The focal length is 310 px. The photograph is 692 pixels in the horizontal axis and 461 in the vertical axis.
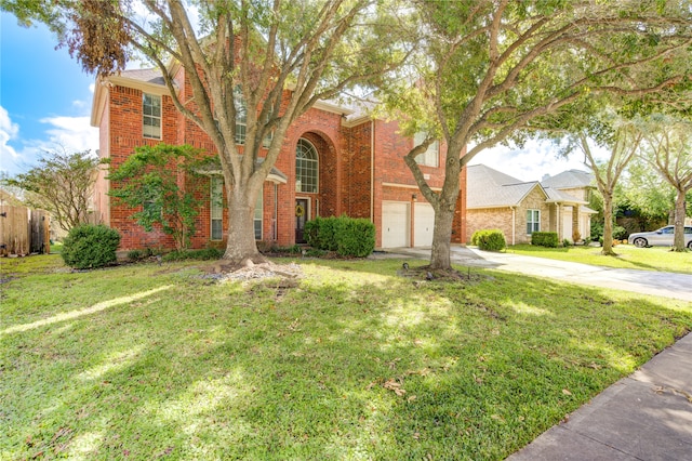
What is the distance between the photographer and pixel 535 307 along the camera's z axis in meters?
5.45

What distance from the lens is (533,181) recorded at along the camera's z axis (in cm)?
2088

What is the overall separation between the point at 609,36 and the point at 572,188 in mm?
28520

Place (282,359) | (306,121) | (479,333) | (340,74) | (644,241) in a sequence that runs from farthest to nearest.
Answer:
(644,241) > (306,121) > (340,74) > (479,333) > (282,359)

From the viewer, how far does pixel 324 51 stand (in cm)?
774

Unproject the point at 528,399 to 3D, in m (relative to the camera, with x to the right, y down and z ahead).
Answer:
(1.53, 1.42, 2.64)

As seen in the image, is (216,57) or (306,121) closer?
(216,57)

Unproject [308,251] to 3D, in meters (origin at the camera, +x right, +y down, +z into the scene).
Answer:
(-1.43, 0.81, 12.03)

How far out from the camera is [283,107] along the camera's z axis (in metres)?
13.4

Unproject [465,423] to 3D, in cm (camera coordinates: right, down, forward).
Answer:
(88, 142, 231)

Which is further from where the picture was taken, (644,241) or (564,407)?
(644,241)

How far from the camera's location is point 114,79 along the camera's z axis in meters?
10.4

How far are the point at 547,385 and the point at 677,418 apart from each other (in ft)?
2.84

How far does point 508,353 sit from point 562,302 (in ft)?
10.5

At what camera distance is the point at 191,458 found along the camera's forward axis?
192cm

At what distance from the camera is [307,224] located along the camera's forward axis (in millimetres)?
13391

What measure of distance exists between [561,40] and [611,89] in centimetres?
173

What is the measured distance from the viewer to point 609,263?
39.2 feet

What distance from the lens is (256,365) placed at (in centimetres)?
309

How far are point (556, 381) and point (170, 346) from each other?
156 inches

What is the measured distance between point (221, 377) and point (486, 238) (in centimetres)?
1542

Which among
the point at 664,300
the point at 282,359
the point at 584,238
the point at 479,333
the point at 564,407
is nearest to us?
the point at 564,407

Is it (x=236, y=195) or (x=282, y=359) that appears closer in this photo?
(x=282, y=359)
